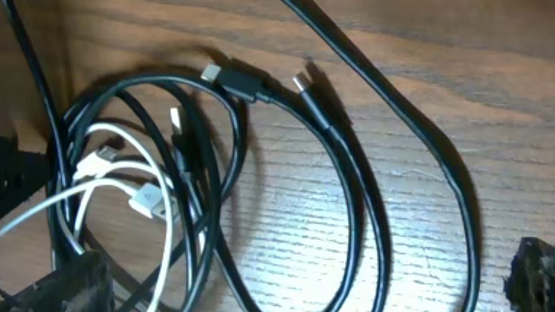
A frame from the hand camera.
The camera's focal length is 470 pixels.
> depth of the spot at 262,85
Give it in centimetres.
20.1
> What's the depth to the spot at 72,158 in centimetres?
24.6
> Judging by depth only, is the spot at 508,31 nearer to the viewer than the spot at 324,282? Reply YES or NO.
YES
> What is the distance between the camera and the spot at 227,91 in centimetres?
20.8
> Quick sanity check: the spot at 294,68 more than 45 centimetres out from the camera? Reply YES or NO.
NO
